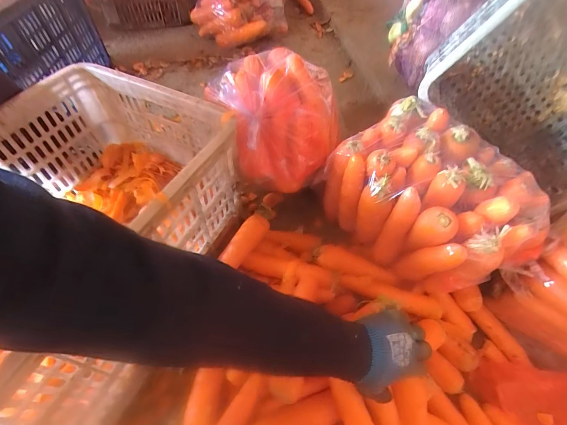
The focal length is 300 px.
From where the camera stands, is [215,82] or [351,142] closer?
[351,142]

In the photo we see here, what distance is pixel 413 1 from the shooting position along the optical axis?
857mm

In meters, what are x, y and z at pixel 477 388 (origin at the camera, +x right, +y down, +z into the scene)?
(0.344, 0.311, 0.537)

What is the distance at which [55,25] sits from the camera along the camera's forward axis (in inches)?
37.37

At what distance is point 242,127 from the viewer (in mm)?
563

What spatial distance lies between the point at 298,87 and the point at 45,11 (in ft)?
2.93

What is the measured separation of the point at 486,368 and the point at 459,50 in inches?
22.32

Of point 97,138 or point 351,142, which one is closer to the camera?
point 351,142

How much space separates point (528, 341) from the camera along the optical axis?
0.58m

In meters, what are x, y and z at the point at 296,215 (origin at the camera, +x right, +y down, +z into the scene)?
(0.031, 0.008, 0.728)

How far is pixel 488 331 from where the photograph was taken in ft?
1.91

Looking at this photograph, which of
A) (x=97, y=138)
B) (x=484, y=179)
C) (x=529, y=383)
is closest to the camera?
(x=484, y=179)

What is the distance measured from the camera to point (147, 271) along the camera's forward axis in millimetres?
219

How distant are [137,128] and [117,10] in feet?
4.50

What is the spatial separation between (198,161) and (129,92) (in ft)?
0.94

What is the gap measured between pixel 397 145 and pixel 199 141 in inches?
14.40

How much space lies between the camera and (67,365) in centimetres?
34.6

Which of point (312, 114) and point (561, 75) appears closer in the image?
point (312, 114)

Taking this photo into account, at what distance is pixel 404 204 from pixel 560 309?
30.3 centimetres

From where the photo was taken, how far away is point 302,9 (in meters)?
1.65

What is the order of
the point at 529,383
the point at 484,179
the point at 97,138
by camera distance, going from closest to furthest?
the point at 484,179
the point at 529,383
the point at 97,138

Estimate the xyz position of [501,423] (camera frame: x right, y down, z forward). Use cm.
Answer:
(35.8, 34.7, 49.9)

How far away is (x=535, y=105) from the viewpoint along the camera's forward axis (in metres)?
0.76
